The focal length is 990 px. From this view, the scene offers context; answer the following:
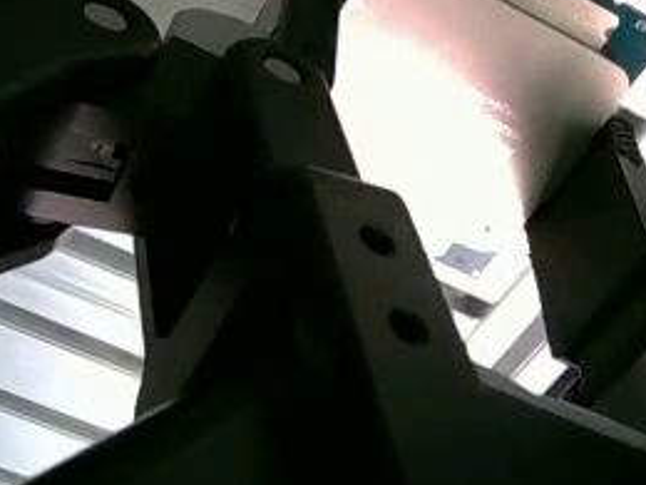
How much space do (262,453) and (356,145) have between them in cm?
8.1

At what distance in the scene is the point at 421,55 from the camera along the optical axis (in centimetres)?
14.3

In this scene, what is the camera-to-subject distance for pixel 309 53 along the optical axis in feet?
0.406

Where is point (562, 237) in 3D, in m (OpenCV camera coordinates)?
(0.036, -0.001, 0.148)

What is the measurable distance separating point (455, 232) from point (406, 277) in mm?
72

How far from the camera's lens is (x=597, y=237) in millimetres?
138

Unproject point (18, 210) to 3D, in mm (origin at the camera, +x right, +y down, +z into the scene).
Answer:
(-34, -4, 114)

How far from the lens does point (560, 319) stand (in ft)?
0.458

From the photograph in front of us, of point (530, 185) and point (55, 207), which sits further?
point (530, 185)

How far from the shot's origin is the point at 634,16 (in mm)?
146

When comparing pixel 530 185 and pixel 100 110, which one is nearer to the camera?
pixel 100 110

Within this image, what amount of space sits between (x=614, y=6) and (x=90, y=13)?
0.080 metres

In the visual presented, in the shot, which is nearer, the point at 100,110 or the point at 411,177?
the point at 100,110

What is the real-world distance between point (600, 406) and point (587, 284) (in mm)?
21

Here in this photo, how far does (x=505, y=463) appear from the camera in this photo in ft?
0.250

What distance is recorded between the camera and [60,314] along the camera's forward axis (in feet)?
1.074

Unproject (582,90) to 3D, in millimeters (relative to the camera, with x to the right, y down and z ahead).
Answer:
(39, -23, 145)

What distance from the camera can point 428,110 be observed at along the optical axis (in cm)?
14.7

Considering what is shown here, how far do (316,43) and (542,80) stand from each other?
0.038 metres

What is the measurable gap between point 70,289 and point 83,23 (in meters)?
0.222

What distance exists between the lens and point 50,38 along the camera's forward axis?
0.340ft
